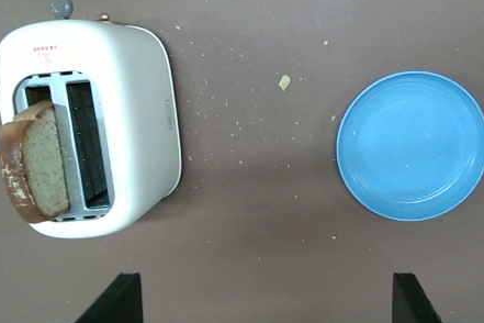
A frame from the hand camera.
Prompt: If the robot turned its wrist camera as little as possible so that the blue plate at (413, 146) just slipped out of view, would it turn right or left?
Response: left

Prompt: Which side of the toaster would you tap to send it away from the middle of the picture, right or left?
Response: right

